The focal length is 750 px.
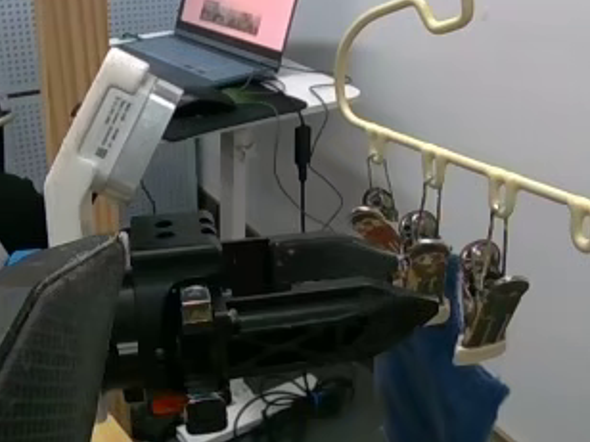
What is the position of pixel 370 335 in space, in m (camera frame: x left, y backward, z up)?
(-0.024, -0.244, -0.037)

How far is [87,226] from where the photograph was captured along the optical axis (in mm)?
236

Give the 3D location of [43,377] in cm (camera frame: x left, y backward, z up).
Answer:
(2.5, -7.8, -1.6)

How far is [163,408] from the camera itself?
9.73 inches

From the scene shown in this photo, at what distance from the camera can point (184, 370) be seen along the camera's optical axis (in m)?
0.235

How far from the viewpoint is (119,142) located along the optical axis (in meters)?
0.225

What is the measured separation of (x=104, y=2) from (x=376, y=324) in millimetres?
397

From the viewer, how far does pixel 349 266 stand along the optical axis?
26.6cm

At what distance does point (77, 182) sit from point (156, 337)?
2.05 inches

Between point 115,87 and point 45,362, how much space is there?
0.501ft

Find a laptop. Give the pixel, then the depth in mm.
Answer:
(228,2), 1465 mm

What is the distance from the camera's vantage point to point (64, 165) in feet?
0.752

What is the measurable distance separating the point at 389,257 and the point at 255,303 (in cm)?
5.4

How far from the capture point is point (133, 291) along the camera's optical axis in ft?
0.757

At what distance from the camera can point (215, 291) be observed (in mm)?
236
